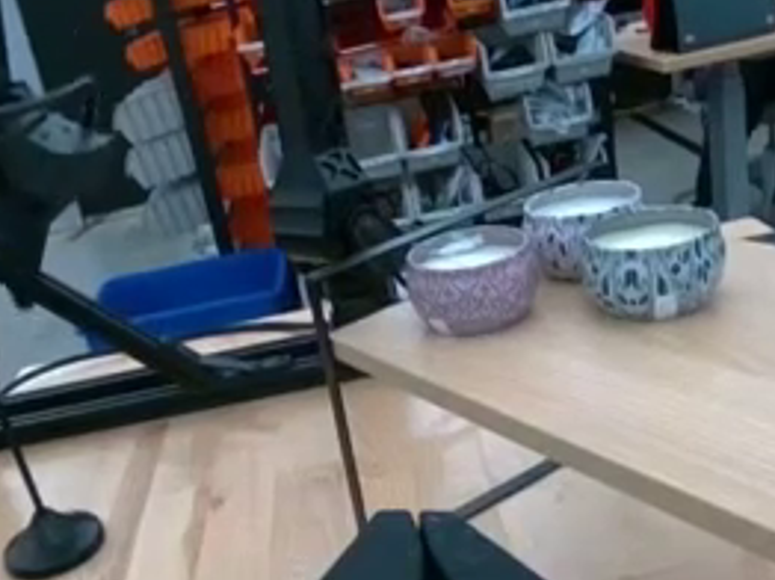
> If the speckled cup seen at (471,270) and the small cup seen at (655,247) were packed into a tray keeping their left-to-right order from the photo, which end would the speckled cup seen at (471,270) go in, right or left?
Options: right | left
left
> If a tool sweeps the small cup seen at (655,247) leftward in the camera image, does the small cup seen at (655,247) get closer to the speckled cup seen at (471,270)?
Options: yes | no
yes
